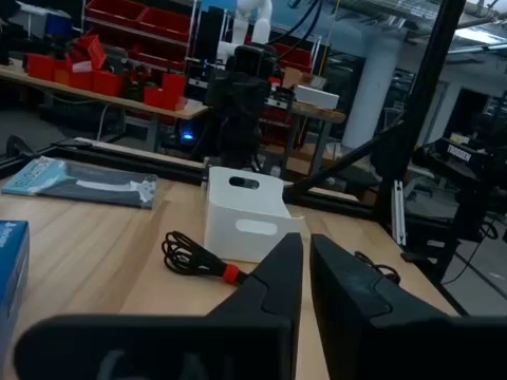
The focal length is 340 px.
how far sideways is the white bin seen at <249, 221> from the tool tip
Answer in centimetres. left by 5.5 centimetres
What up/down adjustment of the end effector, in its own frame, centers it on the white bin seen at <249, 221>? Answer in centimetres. down by 15.5 centimetres
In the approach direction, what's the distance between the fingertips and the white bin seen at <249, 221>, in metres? 0.362 metres
